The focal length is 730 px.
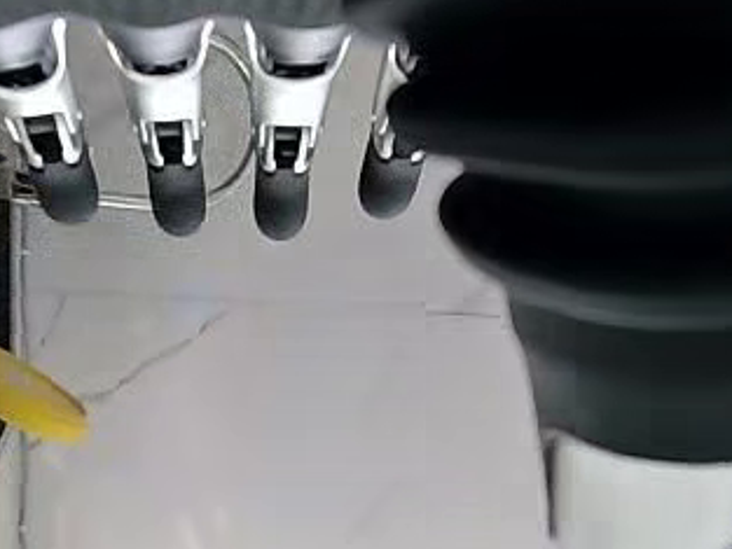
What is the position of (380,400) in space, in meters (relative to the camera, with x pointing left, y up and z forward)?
(-0.023, -0.202, 1.164)

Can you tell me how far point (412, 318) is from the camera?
1.172 m

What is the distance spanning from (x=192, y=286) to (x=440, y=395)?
1.434 feet

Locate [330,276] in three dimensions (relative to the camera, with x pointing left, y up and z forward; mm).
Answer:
(54, -5, 1128)

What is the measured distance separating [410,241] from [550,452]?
3.585 ft

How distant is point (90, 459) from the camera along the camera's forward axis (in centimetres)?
101.8

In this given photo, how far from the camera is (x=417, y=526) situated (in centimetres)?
119.5

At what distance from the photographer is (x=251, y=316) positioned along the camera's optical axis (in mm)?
1091

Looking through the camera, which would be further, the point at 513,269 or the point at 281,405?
the point at 281,405

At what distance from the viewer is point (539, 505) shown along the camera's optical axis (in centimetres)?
125.2

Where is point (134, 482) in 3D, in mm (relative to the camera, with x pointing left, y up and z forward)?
(349, -310, 1042)

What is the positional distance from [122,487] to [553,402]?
1.082 metres

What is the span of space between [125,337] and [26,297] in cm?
14.2

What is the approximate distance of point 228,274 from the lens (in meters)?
1.077

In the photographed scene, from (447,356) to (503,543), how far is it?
354 millimetres

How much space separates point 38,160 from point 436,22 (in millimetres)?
89

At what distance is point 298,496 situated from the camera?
1.129 m

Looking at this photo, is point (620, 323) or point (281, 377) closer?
point (620, 323)

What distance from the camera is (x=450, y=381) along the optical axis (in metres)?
1.197

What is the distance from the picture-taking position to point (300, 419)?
1.124m

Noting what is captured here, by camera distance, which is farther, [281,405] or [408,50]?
[281,405]
